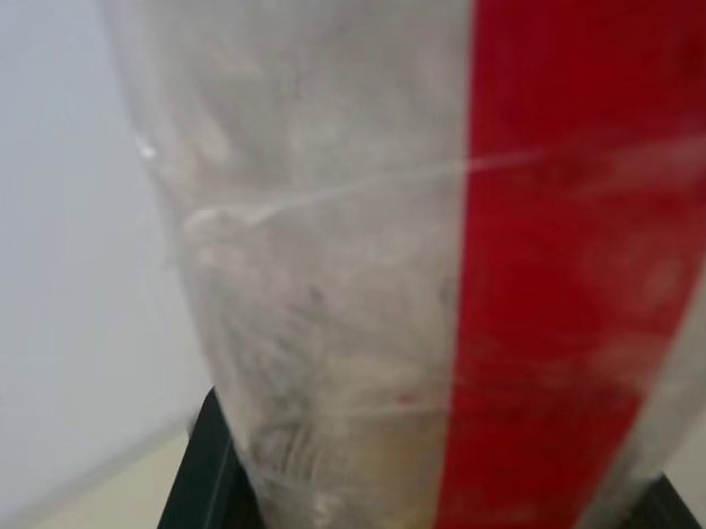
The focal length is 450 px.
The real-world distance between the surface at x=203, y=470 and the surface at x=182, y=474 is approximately 5 millimetres.
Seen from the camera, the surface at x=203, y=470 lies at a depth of 64 millimetres.
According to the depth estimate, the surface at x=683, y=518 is 70 millimetres from the camera.
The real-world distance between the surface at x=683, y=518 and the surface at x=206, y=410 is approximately 77 millimetres.
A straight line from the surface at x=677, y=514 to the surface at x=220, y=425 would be 70 millimetres long.
